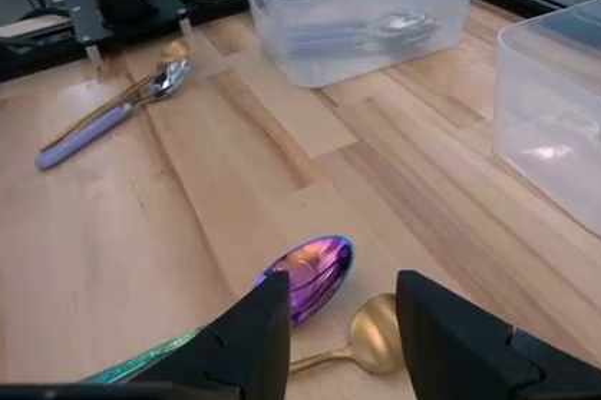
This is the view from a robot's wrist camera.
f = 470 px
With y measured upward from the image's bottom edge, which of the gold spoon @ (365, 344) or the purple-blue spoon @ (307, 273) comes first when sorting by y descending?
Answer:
the purple-blue spoon
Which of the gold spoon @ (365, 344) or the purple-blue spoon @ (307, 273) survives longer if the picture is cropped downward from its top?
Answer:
the gold spoon
